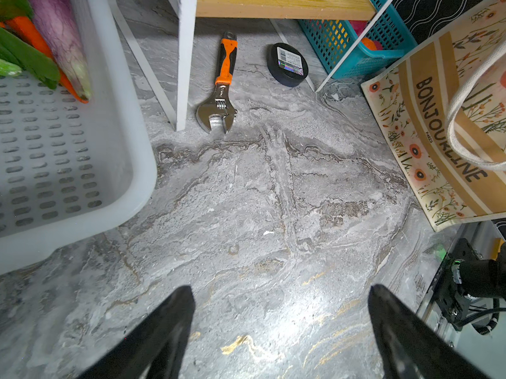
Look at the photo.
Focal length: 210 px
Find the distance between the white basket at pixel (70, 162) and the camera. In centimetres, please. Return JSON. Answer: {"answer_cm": 21.0}
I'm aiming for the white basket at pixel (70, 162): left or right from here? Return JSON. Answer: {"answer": "left"}
